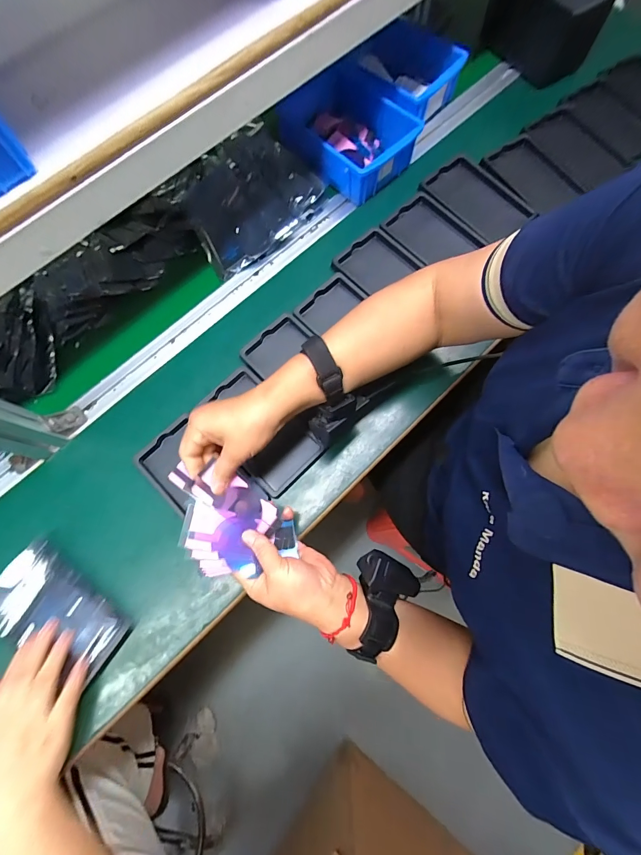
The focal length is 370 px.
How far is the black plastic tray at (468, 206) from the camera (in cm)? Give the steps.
Edge pixels: (439, 170), (512, 233)
Physical size ≈ 15.0 cm
Size in pixels = √((512 − 439)² + (233 − 170)²) = 96 px
Distance = focal length × physical size ÷ size in pixels = 370 × 15.0 ÷ 96 = 57.8 cm
